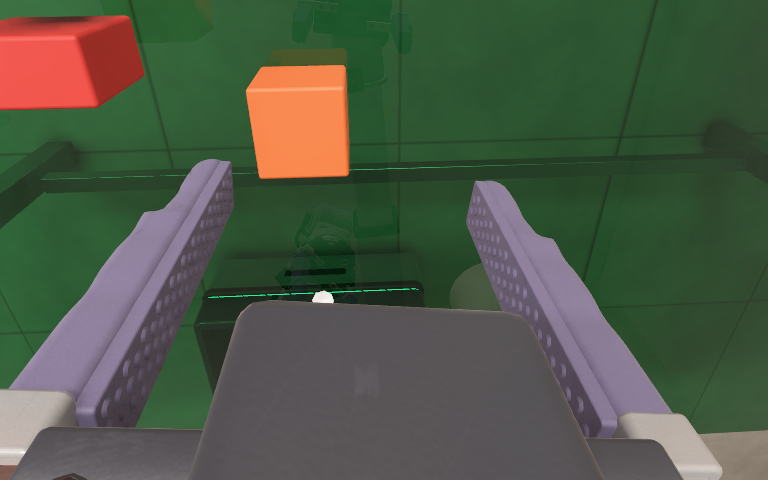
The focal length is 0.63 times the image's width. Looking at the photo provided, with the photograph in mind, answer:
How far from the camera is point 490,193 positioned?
0.521ft

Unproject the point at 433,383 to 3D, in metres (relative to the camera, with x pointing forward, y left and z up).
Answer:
(0.043, -0.004, -0.013)

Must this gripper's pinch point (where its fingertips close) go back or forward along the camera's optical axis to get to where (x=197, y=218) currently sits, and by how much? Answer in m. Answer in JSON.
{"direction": "back", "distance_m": 0.042}

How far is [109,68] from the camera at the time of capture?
0.206 m

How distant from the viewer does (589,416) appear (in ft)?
0.284

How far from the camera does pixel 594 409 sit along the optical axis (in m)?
0.085

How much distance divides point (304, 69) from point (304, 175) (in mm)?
62

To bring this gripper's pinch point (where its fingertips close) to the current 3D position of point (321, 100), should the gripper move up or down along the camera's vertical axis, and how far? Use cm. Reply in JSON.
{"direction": "up", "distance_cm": 5.5}

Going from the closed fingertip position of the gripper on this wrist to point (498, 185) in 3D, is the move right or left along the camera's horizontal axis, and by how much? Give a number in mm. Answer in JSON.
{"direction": "right", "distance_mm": 49}

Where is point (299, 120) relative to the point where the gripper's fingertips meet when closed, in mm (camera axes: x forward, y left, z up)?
(86, 34, 46)

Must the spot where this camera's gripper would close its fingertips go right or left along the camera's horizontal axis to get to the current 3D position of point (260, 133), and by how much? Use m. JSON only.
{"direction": "left", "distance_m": 0.055}

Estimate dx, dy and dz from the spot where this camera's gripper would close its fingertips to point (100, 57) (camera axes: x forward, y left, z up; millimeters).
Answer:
(32, 106, 58)

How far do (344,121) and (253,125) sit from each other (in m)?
0.047

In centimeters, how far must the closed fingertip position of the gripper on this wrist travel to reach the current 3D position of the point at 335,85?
10.3

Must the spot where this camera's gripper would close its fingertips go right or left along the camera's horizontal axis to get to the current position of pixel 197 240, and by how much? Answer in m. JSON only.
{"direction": "left", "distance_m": 0.036}

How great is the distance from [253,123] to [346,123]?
0.048 metres

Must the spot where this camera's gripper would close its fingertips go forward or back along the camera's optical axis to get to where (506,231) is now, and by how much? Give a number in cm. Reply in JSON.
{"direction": "back", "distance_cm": 3.0}

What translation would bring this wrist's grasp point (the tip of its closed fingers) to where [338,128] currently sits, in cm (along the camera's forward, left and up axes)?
(9.0, 1.4, 4.3)

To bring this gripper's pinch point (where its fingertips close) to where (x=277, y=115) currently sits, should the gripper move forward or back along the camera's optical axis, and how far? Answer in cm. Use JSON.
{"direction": "forward", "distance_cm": 8.4}

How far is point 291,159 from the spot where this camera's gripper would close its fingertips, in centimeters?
10.9
